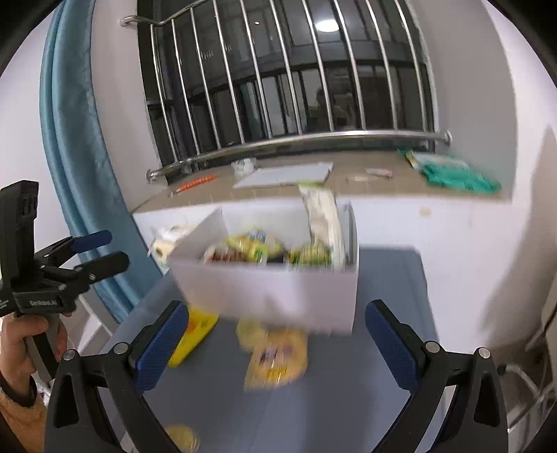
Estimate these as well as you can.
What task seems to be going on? Snack packets seem to be getting packed into a box.
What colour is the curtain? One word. Blue
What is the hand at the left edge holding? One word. Camera
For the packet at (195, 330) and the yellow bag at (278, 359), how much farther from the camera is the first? ~66 millimetres.
